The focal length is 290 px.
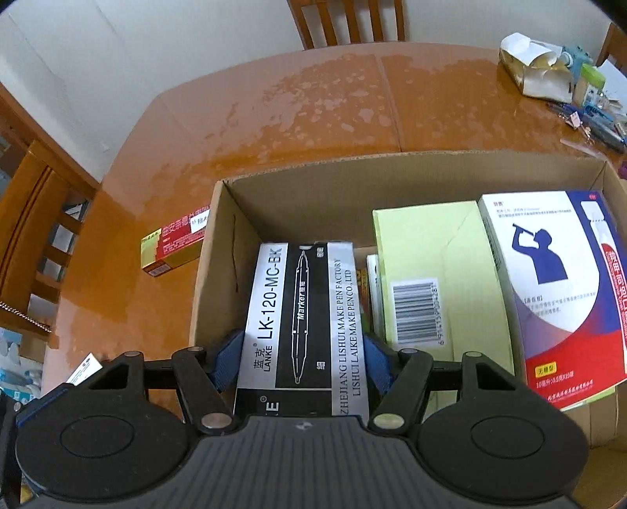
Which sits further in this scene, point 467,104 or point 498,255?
point 467,104

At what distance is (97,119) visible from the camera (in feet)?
3.745

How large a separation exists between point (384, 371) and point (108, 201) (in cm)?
46.0

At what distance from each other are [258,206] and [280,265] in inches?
2.00

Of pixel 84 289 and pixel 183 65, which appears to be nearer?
pixel 84 289

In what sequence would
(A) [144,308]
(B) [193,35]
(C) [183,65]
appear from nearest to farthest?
(A) [144,308], (B) [193,35], (C) [183,65]

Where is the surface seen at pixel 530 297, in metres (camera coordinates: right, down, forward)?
(0.115, 0.016, 0.115)

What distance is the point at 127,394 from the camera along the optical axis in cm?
5.8

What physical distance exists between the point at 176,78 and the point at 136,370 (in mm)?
1321

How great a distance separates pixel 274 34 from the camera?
0.791 meters

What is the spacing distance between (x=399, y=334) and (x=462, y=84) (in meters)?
0.372

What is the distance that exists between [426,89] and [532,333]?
1.091 feet

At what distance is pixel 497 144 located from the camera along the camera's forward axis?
248mm

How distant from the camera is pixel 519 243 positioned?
12.7 cm

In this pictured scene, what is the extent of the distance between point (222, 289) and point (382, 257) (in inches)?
3.23

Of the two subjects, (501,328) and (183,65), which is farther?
(183,65)

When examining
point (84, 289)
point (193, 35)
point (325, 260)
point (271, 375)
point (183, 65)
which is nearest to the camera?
point (271, 375)

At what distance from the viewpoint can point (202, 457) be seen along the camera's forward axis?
4.3 centimetres

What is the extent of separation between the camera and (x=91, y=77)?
88.3cm

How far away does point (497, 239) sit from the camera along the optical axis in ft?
0.433

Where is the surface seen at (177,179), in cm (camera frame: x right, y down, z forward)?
(-16.4, -11.3, 34.2)

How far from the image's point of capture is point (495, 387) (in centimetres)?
6.7

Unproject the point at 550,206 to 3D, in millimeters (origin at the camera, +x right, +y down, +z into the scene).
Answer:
(153, -37, 129)
